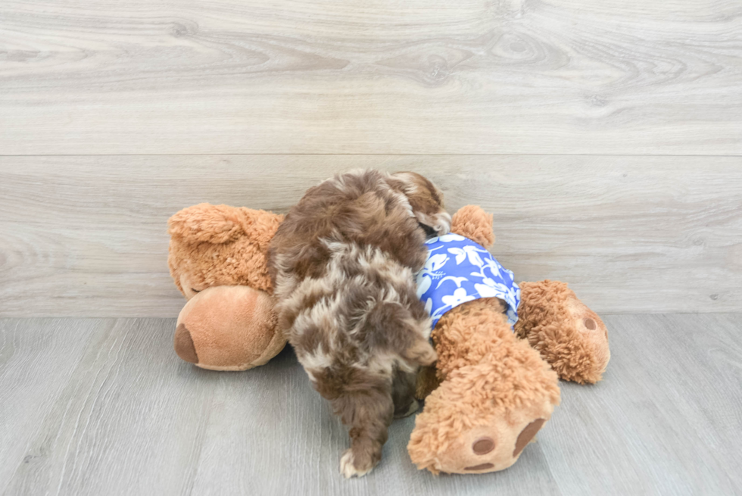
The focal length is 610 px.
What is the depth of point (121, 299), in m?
0.750
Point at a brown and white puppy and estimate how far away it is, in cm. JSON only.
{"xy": [359, 297], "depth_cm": 52.4}
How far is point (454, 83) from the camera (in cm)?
65.4
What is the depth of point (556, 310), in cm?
65.5
